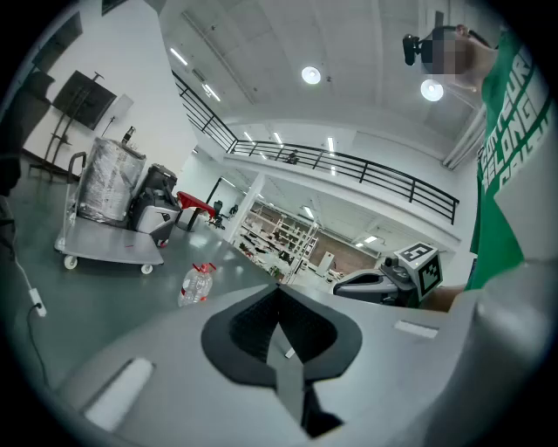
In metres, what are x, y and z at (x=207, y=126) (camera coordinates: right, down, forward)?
(-2.667, -3.675, 3.985)

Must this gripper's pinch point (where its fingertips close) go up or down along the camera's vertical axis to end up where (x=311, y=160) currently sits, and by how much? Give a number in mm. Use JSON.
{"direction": "up", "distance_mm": 1904}

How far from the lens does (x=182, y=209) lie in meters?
2.456

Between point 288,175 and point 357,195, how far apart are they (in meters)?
1.813

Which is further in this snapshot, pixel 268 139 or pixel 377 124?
pixel 268 139

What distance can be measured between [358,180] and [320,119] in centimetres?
252.8

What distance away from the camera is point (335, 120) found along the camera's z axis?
131.63 inches

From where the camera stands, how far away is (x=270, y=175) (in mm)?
3698

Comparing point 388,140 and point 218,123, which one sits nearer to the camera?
point 388,140

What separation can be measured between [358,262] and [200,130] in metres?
9.026

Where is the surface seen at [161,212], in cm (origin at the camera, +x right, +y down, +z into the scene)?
(-155.3, -14.1, 141.9)

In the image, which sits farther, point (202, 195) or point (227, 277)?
point (202, 195)

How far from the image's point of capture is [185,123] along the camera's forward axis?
7.288ft

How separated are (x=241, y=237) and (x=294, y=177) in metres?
2.345

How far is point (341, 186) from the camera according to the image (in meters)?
2.787

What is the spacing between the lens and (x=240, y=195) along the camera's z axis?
7802 mm

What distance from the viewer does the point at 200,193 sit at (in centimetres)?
586.2

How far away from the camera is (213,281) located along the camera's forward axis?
168.0 cm

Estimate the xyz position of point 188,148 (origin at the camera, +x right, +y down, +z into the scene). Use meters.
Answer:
(-2.170, -1.801, 2.589)

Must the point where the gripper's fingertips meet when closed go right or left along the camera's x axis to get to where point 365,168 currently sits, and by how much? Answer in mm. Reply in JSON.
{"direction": "right", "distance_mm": 2189}

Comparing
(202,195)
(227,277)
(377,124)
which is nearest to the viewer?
(227,277)

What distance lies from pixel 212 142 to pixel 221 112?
3894 millimetres

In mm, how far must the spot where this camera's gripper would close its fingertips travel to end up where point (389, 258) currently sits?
251

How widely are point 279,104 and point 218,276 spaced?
603.5 centimetres

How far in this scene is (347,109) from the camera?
9.636ft

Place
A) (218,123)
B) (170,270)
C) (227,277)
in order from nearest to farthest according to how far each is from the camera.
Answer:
(170,270), (227,277), (218,123)

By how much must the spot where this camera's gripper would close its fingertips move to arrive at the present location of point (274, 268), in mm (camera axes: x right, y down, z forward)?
(-124, 1185, 3380)
